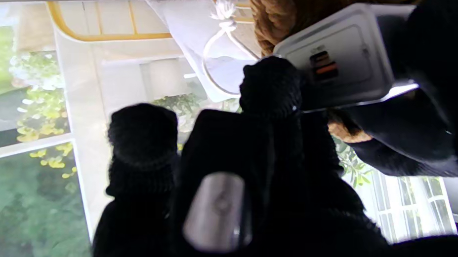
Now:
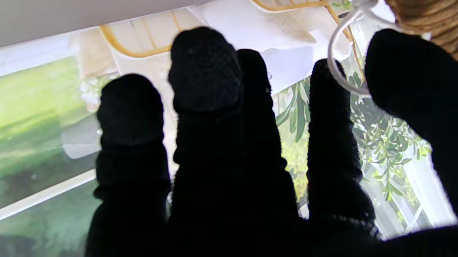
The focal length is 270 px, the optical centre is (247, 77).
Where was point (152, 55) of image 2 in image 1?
[97, 41]
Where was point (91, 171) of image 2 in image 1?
[1, 149]
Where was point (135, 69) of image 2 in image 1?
[75, 53]
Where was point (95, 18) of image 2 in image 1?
out of view
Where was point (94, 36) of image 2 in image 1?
[39, 11]
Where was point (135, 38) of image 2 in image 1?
[83, 21]
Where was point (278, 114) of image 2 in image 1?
hidden
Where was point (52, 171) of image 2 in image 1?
out of view
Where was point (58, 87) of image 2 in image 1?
out of view
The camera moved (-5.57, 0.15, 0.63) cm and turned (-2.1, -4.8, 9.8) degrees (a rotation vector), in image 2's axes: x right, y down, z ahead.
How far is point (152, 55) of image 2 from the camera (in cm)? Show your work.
Match in image 1: (97, 41)
Lens distortion: small
Without the rotation = (97, 41) rotated by (2.1, 4.8, -9.8) degrees = (120, 56)
Parallax in x = 120 - 152 = -32 px
Pixels from centre = 120 - 247 = -127 px
Depth = (focal length * move right - pixels from centre * move ahead) / parallax = (270 * (-5.57) - (-127) * 0.63) / (-32) = (-1503.9 - (-80.01)) / (-32) = -1423.89 / (-32) = 44.5 cm
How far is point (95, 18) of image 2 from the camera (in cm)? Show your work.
Match in image 1: out of view, so can't triangulate
Depth by eye: about 39.5 cm
